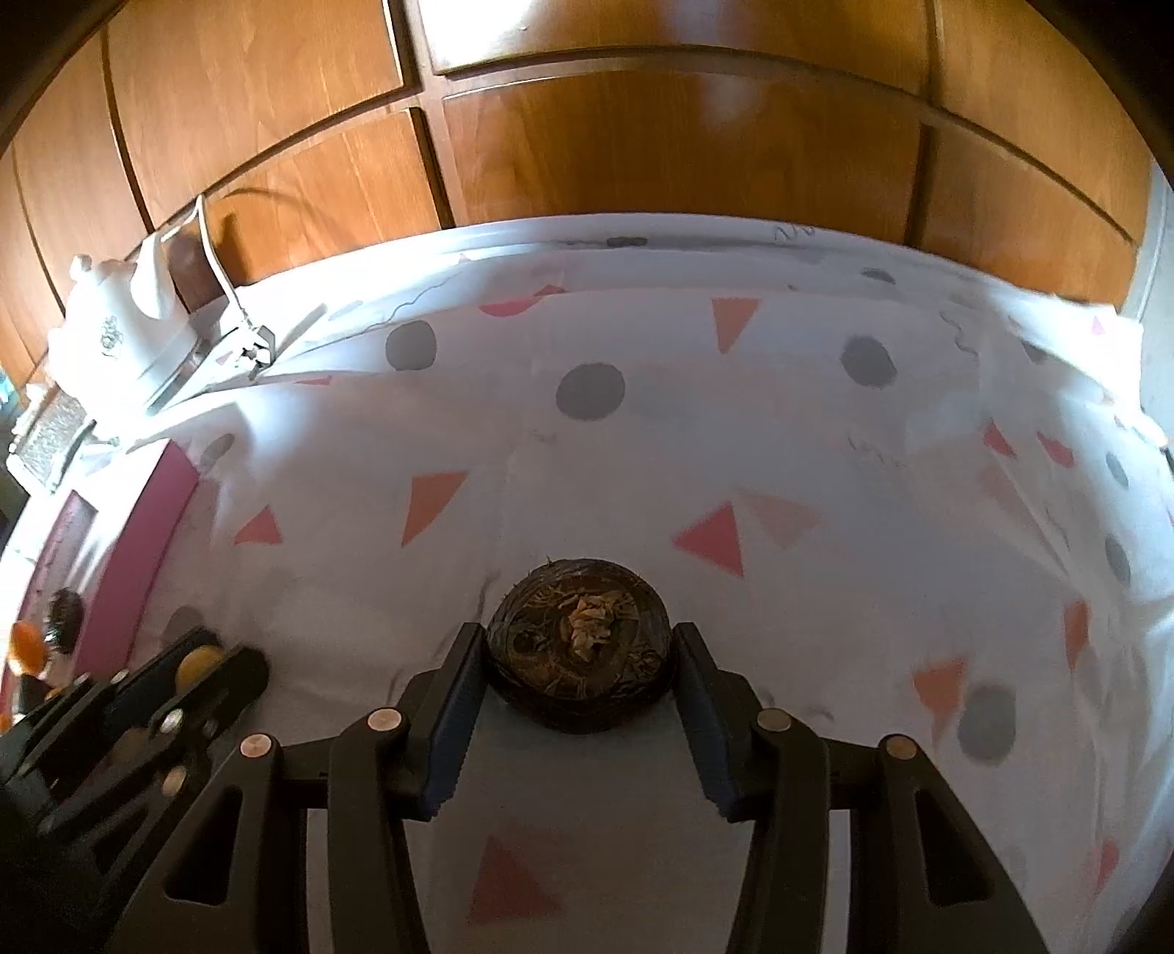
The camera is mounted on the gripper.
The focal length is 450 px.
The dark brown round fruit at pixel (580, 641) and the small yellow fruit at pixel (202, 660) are 134 mm apart.
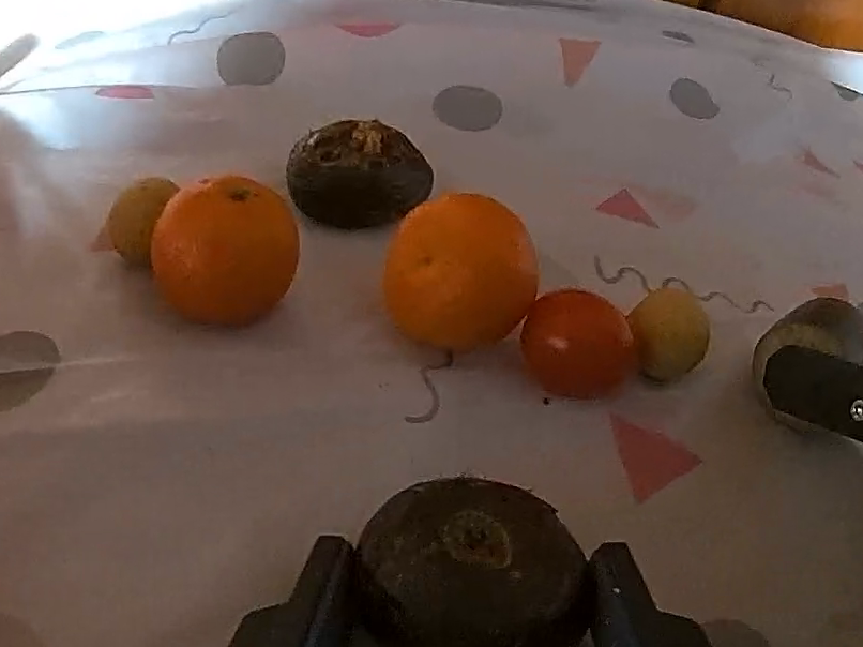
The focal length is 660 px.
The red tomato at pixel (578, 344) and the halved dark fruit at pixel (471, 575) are 70 mm apart.
